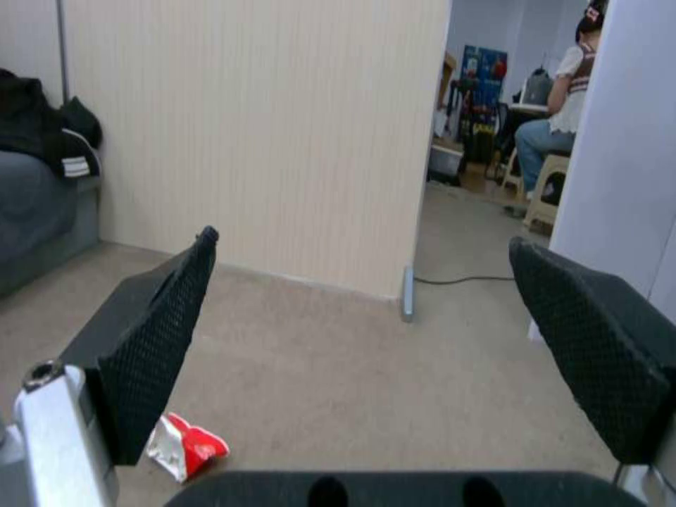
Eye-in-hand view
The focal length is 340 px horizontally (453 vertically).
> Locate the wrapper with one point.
(186, 444)
